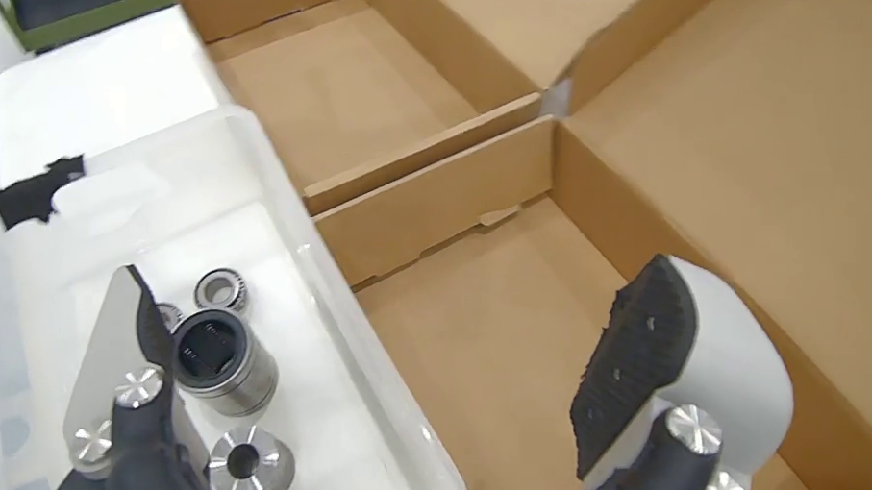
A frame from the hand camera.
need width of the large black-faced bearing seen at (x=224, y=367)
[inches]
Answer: about 1.8 in
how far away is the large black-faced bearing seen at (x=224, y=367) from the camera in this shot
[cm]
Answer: about 26.3 cm
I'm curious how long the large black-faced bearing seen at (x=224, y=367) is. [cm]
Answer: about 7.6 cm
